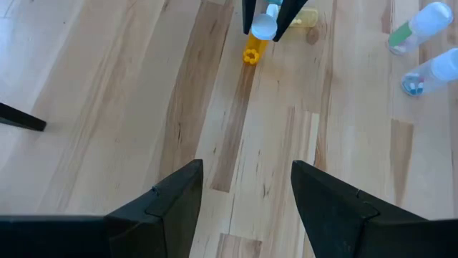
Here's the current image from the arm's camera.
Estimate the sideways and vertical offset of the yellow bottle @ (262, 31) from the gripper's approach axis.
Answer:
In gripper coordinates, pointing the fingers straight at the yellow bottle @ (262, 31) calls for a shift of 2.1 cm to the right and 6.9 cm up.
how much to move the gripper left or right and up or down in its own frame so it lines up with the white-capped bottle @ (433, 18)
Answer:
Shift 21.7 cm to the right and 8.5 cm up.
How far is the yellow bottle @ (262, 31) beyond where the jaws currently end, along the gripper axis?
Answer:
14.8 cm or so.
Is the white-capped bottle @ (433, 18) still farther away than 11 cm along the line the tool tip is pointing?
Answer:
Yes
